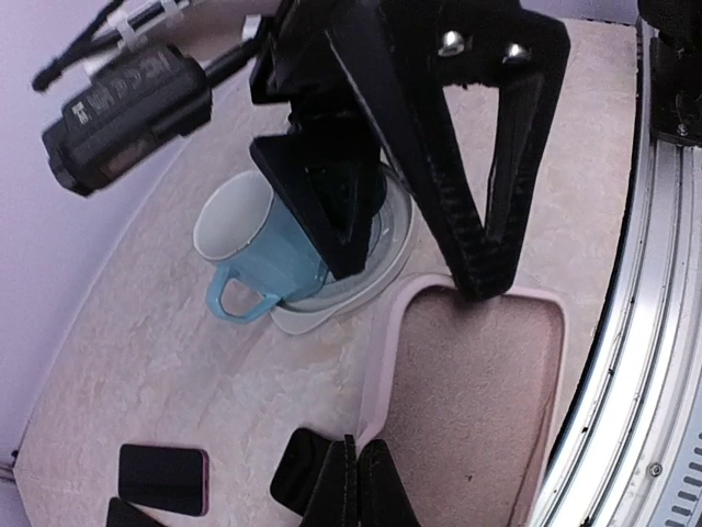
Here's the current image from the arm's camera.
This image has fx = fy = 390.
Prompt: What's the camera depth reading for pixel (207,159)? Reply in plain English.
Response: Pixel (207,159) sits about 60.6 cm away.

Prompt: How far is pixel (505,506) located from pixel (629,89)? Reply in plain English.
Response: approx 44.8 cm

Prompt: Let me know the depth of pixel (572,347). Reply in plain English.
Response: 25.3 cm.

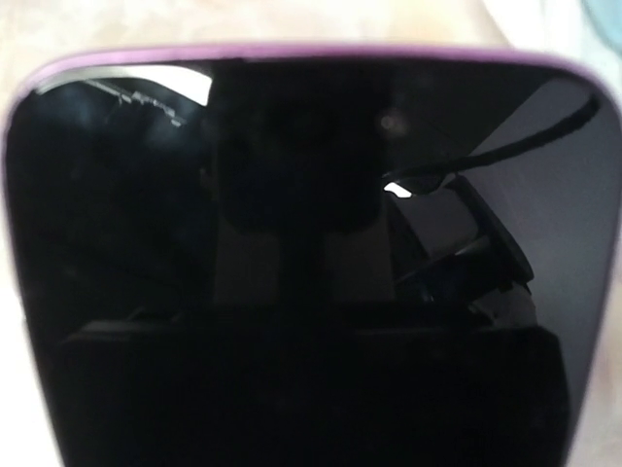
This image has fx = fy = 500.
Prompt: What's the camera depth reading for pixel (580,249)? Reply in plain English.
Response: Pixel (580,249) sits about 14.6 cm away.

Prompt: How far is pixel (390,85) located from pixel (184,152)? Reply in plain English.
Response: approx 6.8 cm

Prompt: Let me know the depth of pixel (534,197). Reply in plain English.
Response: 14.7 cm.

